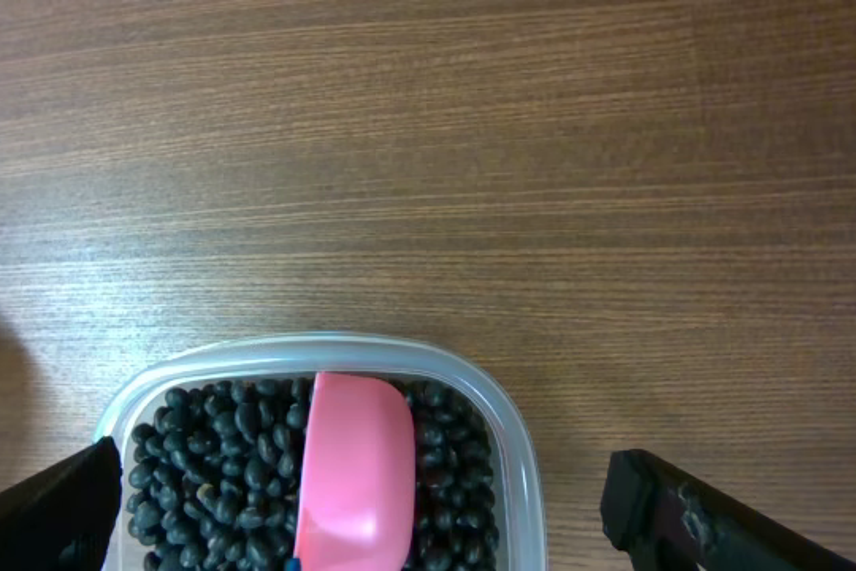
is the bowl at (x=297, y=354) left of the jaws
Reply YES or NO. YES
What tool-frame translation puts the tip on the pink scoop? 0.4cm to the left; 5.0cm down; 4.0cm forward
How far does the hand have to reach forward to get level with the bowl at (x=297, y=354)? 8.1cm
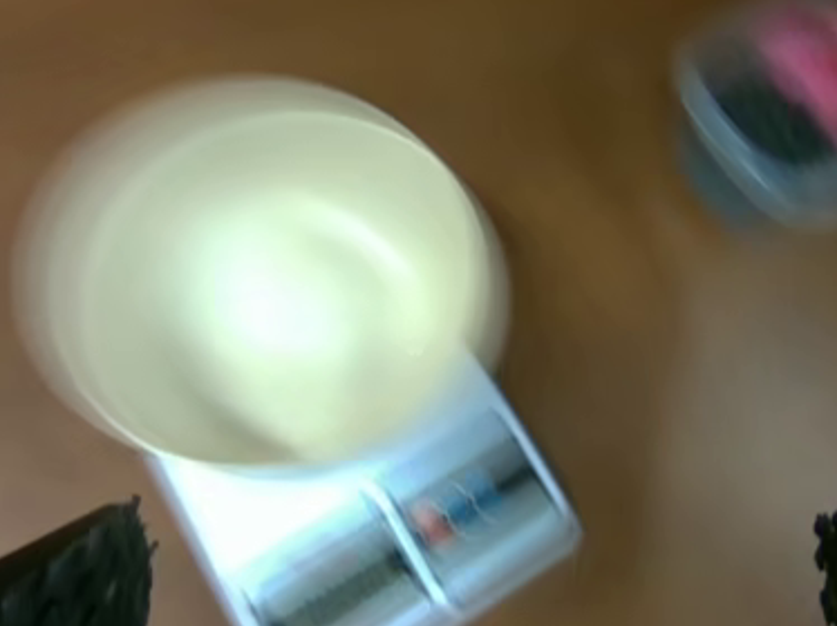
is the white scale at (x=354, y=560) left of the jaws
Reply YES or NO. YES
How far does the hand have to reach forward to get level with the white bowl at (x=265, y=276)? 24.0cm
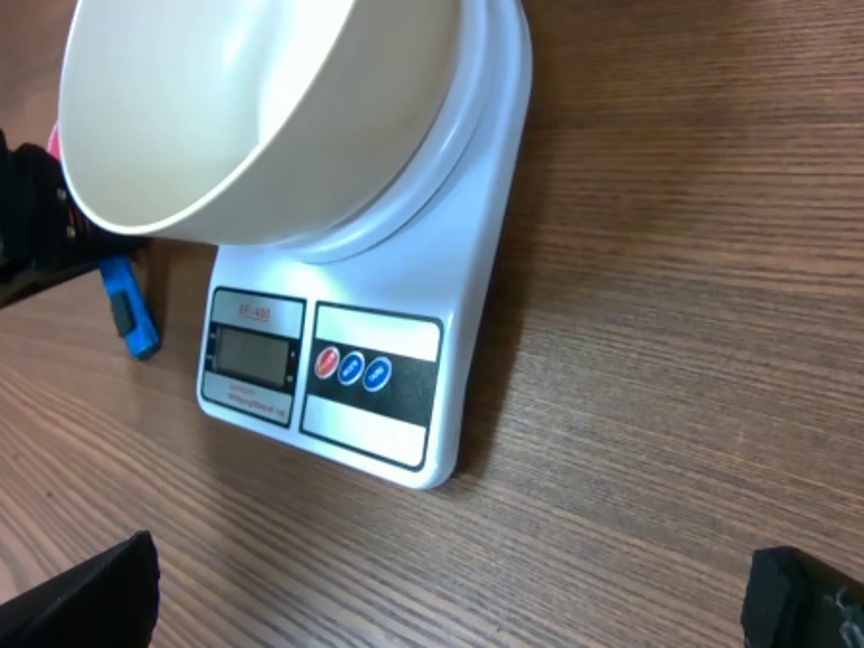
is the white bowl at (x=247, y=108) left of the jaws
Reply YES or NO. YES
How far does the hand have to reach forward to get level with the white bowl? 22.0cm
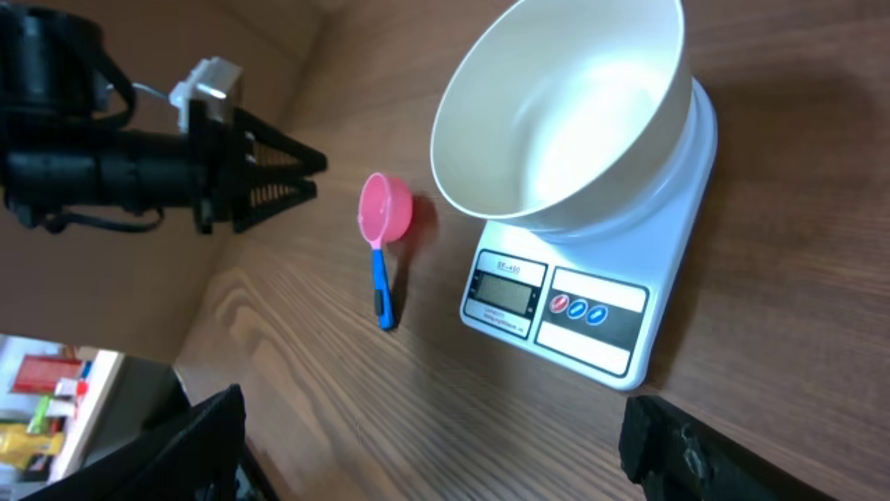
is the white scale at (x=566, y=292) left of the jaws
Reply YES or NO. NO
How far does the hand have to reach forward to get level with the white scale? 18.9cm
